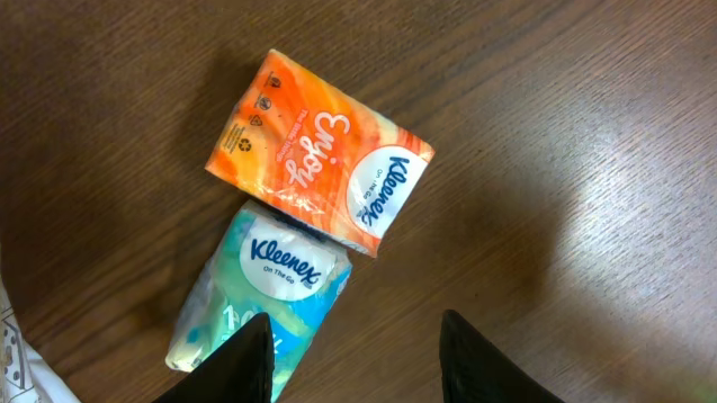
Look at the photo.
[request] Determine whether the point at column 549, row 262 is located at a distance greater than 29 cm from the camera.
[reply] No
[request] How far does the point at column 500, row 236 lie from the point of view of this shot? Tell me briefly.
[reply] The point at column 500, row 236 sits about 18.7 cm away.
[request] Range to the point at column 435, row 142? Tell me briefly.
[reply] It's about 17.4 cm away.
[request] Looking at this photo, what's the depth of the point at column 507, row 181? Tell me briefly.
[reply] I'd say 18.2 cm.
[request] I'd like to know the distance between the point at column 507, row 181 and the point at column 350, row 163. Tell me briefly.
[reply] Best guess: 8.9 cm.
[request] Depth of the point at column 227, row 290 from the viewer? Tell me briefly.
[reply] Around 14.3 cm.
